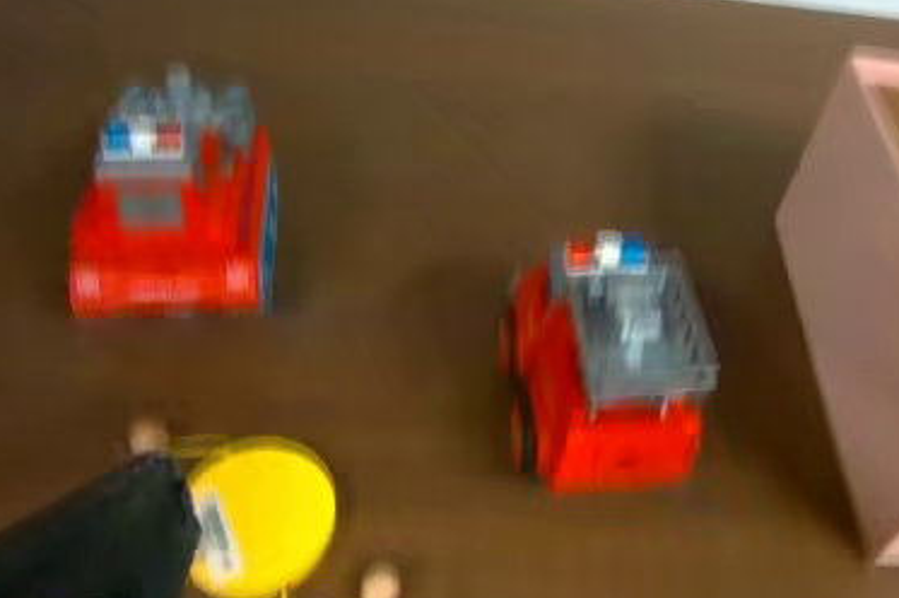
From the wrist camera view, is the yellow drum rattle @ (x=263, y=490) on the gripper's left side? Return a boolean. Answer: True
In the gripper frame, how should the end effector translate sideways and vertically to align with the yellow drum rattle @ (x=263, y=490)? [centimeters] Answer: 10.0 centimeters to the left, then 12.3 centimeters down.
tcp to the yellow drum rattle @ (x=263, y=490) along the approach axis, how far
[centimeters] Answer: About 12.0 centimeters.
